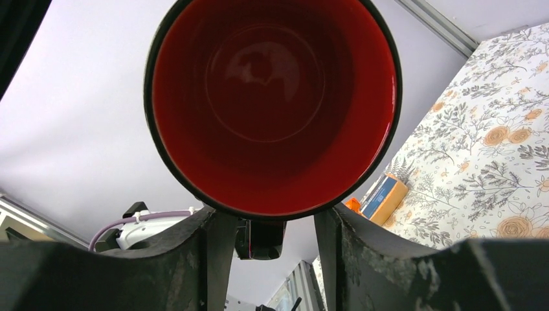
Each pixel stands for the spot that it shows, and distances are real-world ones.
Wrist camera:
Determine the distance from the point at (x=342, y=149) to the point at (x=338, y=277).
Answer:
My estimate is 2.1 inches.
distance camera the point at (x=30, y=186)
Answer:
30.1 inches or so.
is the point at (x=342, y=149) behind the point at (x=131, y=86) depth-wise
Return a boolean.
Answer:
false
Camera distance of the point at (x=208, y=144)?
Answer:
The camera is 5.1 inches from the point at (x=208, y=144).
